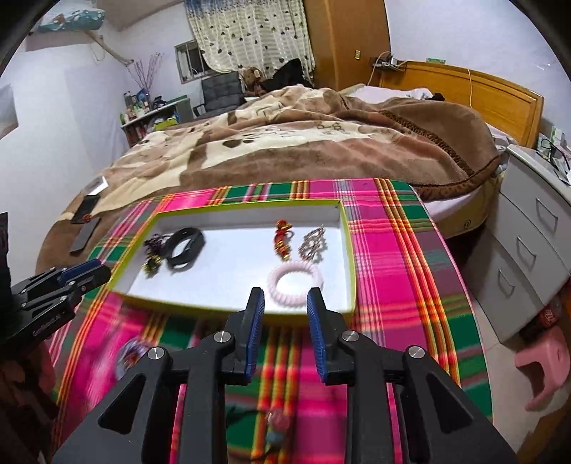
The 3D distance between the spot at pixel (174, 71) and the spot at pixel (216, 142) comes to 217.5 cm.
Seen from the camera, the spot at pixel (135, 174) lies at a depth of 69.7 cm.
In this image, the depth of the spot at pixel (167, 232) is roughly 31.9 cm.
